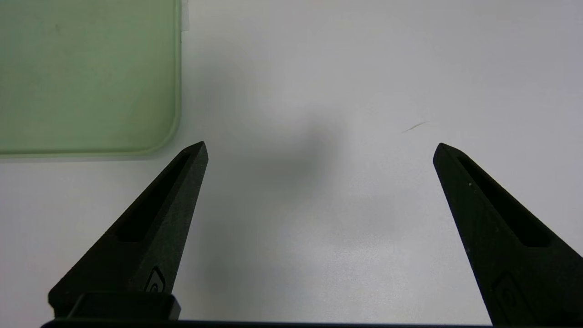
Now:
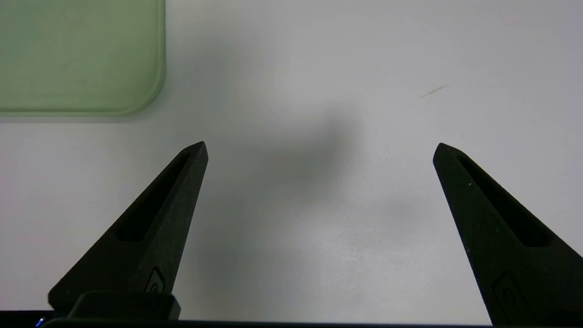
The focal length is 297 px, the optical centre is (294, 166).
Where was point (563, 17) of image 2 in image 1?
[520, 62]
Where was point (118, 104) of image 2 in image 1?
[139, 144]
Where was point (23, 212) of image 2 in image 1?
[53, 241]
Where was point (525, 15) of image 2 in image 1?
[488, 61]
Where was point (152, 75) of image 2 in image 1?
[169, 118]
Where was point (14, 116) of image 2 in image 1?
[49, 157]
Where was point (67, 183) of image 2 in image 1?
[93, 215]
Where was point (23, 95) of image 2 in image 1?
[57, 139]
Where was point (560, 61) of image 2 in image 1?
[521, 99]
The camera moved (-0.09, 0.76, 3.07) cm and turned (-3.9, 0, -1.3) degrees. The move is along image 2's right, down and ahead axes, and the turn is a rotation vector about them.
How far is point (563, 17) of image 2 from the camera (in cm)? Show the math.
Same point in image 1: (520, 62)
Lens distortion: small
With the camera's turn undone = (520, 62) rotated by (3.9, 0, 1.3) degrees = (529, 44)
Shift in x = 529 − 563 = -34 px
Pixels from centre = 529 − 294 = 235 px
Depth = (focal length × move right − pixels from centre × move ahead) / shift = (297 × (-0.09) − 235 × 3.07) / (-34) = (-26.73 − 721.45) / (-34) = -748.18 / (-34) = 22.0 cm
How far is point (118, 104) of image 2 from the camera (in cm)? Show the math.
Same point in image 1: (139, 144)
Lens distortion: small
With the camera's turn undone = (139, 144) rotated by (3.9, 0, 1.3) degrees = (139, 120)
Shift in x = 139 − 118 = 21 px
Pixels from centre = 139 − 294 = -155 px
Depth = (focal length × move right − pixels from centre × move ahead) / shift = (297 × (-0.09) − (-155) × 3.07) / 21 = (-26.73 − (-475.85)) / 21 = 449.12 / 21 = 21.4 cm
